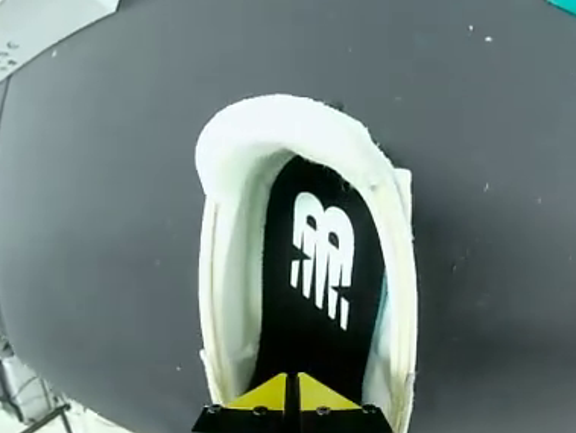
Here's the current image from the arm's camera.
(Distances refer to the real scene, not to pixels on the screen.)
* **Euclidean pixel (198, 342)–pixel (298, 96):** 178 mm
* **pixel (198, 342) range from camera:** 209 mm
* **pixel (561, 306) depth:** 148 mm
